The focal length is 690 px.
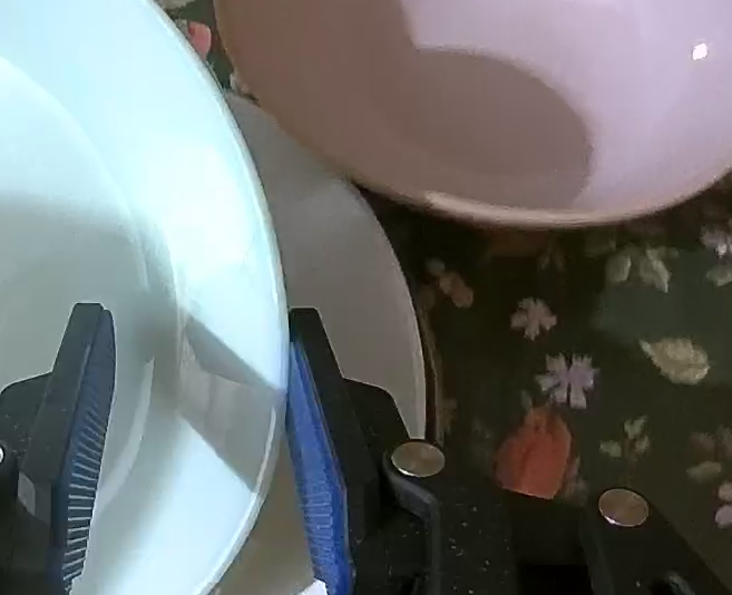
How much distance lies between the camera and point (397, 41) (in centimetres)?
21.5

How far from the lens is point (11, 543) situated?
6.7cm

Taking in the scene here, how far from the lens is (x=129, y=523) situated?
123 mm

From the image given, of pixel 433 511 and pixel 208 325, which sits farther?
pixel 208 325

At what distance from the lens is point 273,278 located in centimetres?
11.3

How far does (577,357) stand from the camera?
175mm

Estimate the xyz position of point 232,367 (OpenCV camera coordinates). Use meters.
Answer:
(-0.023, 0.012, 0.118)

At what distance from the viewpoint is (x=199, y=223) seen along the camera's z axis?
0.389 ft

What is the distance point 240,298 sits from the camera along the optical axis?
4.58 inches

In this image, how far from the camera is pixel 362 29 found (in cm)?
20.8

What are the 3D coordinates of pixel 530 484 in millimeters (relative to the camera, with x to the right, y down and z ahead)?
(42, 46, 163)

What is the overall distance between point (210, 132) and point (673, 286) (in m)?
0.137

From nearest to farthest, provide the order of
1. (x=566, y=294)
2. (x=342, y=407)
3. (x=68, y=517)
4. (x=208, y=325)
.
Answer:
(x=68, y=517)
(x=342, y=407)
(x=208, y=325)
(x=566, y=294)

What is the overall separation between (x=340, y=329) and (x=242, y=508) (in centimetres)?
5.2

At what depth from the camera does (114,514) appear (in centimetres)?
12.4

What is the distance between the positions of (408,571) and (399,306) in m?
0.085

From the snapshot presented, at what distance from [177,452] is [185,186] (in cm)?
4.9

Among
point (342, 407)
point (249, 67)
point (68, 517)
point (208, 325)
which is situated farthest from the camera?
point (249, 67)

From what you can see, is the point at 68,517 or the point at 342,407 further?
the point at 342,407

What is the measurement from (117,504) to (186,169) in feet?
0.217

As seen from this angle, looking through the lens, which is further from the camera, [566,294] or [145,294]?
[566,294]

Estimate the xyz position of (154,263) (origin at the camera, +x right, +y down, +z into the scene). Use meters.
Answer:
(-0.039, -0.006, 0.125)

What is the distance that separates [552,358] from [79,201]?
0.398 ft
